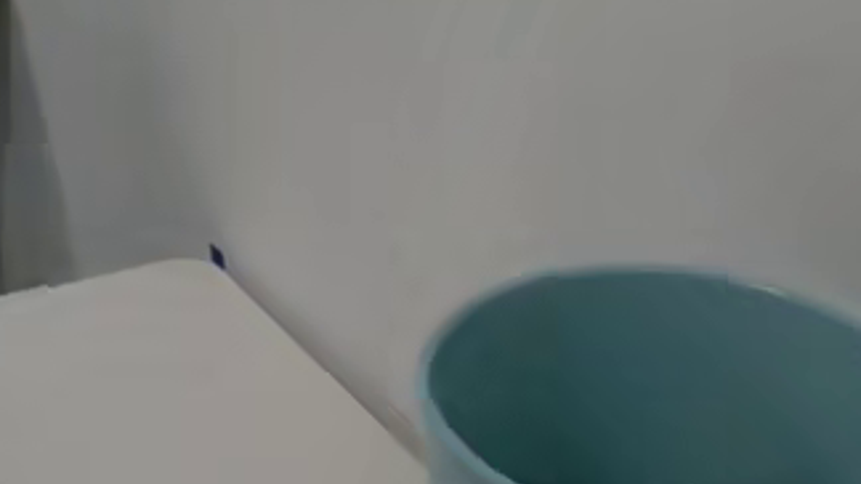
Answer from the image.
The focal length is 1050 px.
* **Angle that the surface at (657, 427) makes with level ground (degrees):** 85 degrees
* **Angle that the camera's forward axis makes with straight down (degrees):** 66 degrees
